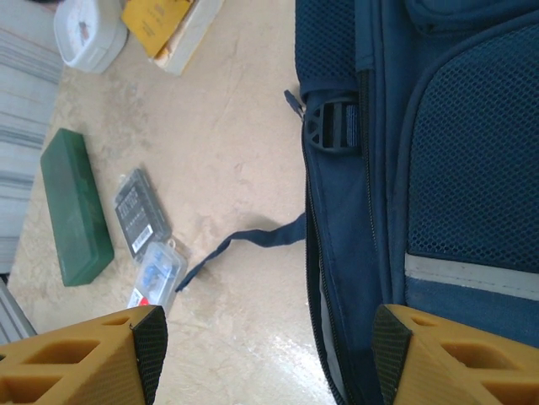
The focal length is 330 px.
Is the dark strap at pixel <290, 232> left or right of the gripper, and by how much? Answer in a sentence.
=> In the left-right direction, the dark strap at pixel <290, 232> is displaced from the claw by 14 mm to the right.
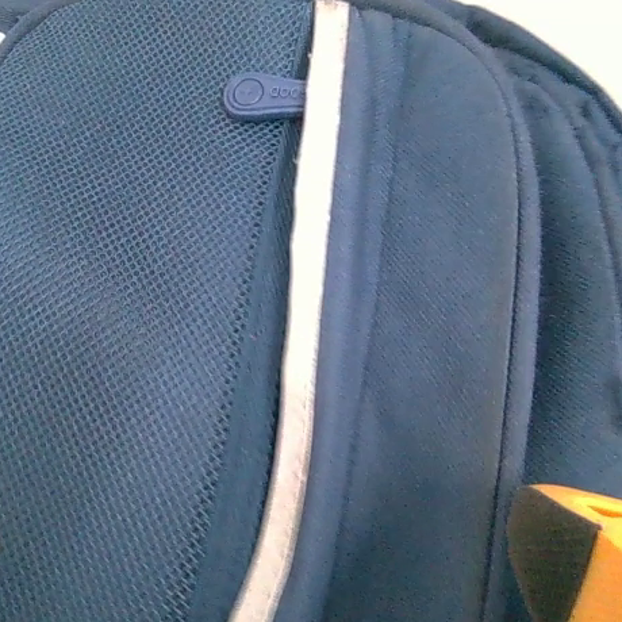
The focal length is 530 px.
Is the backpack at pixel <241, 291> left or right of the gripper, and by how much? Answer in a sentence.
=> In the left-right direction, the backpack at pixel <241, 291> is displaced from the claw by 1 mm to the left.
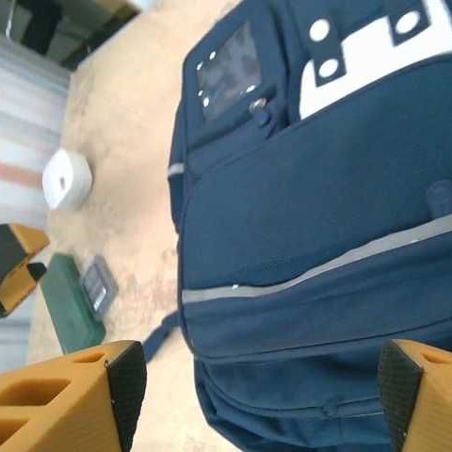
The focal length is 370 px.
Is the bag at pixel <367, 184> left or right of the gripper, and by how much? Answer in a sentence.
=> In the left-right direction, the bag at pixel <367, 184> is displaced from the claw by 60 mm to the right.
